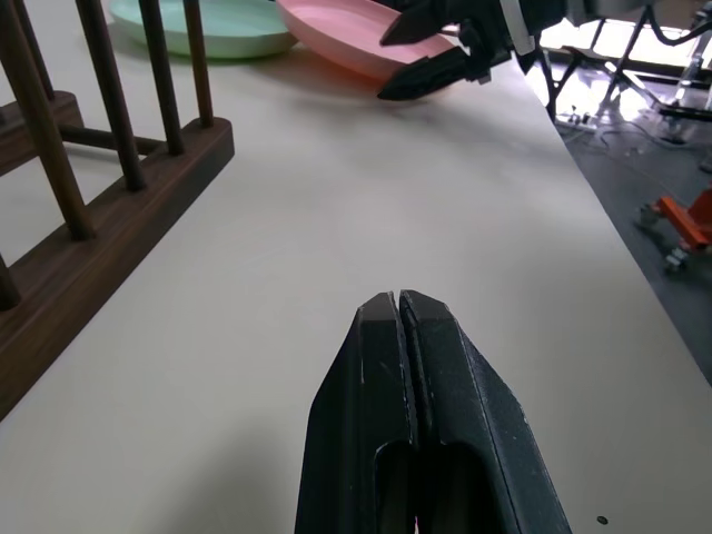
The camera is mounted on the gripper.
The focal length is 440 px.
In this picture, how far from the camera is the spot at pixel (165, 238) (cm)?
19.9 centimeters
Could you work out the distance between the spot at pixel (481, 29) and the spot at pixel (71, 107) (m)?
0.275 meters
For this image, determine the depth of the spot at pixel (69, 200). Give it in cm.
15.6 centimeters
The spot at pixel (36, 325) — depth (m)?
0.136 meters
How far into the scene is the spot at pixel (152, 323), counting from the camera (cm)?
16.0 centimeters
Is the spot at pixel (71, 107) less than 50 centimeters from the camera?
Yes
